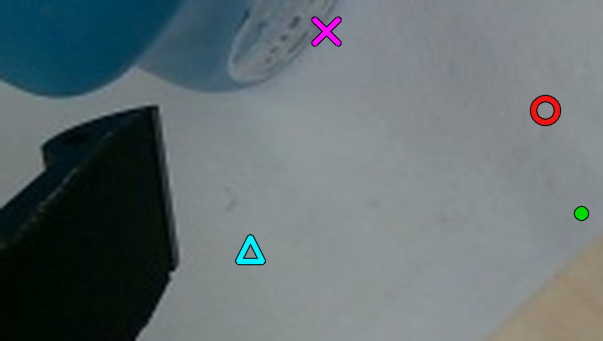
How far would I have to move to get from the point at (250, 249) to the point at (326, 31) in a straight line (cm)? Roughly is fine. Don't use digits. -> nine centimetres
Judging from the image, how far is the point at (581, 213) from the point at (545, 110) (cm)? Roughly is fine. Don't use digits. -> four centimetres
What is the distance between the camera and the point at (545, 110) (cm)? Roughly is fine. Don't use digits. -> twenty-six centimetres
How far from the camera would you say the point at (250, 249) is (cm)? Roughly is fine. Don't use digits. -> twenty-nine centimetres
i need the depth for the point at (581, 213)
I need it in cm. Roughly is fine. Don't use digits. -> twenty-seven centimetres
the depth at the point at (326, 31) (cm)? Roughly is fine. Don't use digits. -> twenty-seven centimetres
